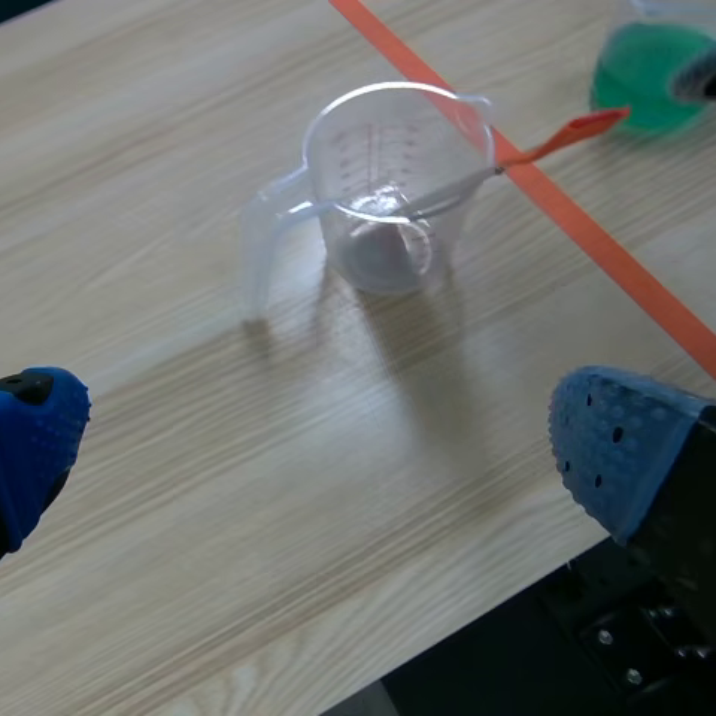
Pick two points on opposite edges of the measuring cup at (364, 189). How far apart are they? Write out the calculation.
Physical size ≈ 11.0 cm
Opposite edges: (348, 93), (382, 293)
Size in the image = √((382 − 348)² + (293 − 93)²) = 203 px
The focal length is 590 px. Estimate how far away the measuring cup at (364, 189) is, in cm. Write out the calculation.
Distance from the camera = focal length × physical size ÷ size in the image = 590 × 11.0 ÷ 203 = 32.0 cm
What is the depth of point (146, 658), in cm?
28.1
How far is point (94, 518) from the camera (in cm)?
31.4
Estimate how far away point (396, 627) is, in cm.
27.4
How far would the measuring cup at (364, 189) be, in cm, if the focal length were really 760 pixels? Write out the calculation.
Distance from the camera = focal length × physical size ÷ size in the image = 760 × 11.0 ÷ 203 = 41.2 cm
